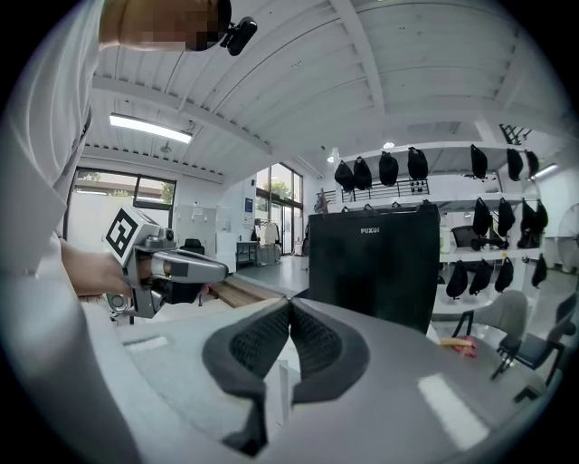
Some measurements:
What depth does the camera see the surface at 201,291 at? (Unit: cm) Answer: 19.2 cm
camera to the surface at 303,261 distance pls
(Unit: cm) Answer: 477.6 cm
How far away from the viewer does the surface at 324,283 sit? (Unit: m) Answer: 0.439 m
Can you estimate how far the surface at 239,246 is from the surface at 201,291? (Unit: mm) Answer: 3770 mm
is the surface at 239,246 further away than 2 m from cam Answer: yes
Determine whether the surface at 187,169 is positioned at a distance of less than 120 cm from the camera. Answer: no
